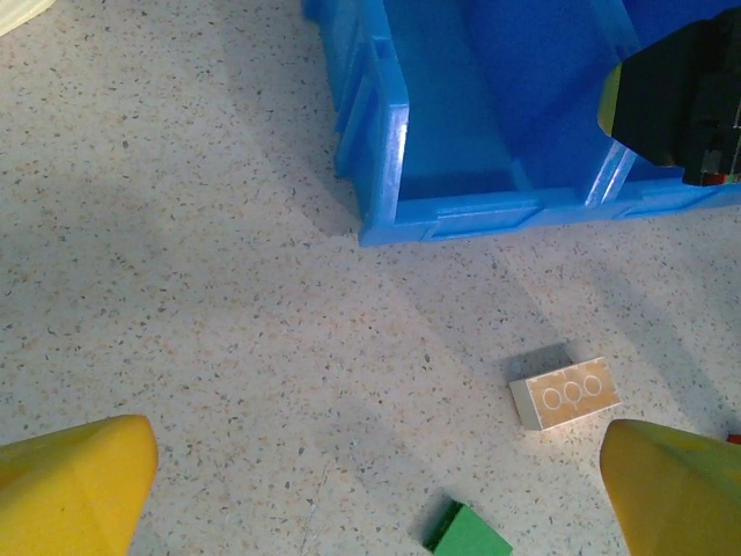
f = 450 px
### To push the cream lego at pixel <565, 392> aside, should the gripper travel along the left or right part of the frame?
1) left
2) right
2)

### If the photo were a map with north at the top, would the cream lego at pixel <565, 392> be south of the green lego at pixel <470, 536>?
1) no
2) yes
1)

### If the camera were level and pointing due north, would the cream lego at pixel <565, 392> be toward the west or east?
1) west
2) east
2)

